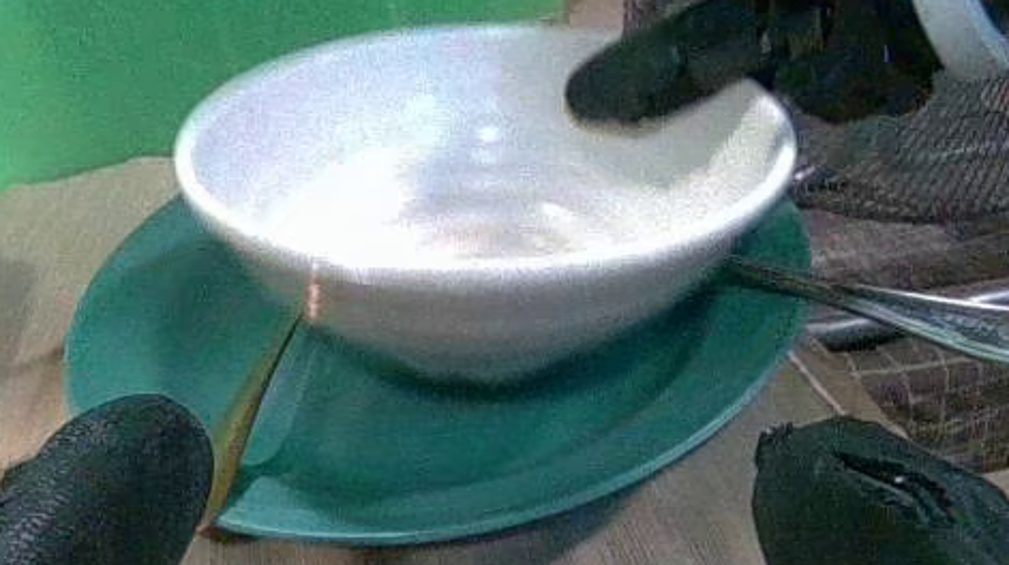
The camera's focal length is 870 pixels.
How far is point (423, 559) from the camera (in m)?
0.209
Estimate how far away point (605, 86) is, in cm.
25.4
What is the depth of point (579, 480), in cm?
18.8
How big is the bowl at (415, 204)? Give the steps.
True size: about 13.8 cm
Edges: (189, 204), (772, 204)
Apparent size = 772 - 189 = 583 px
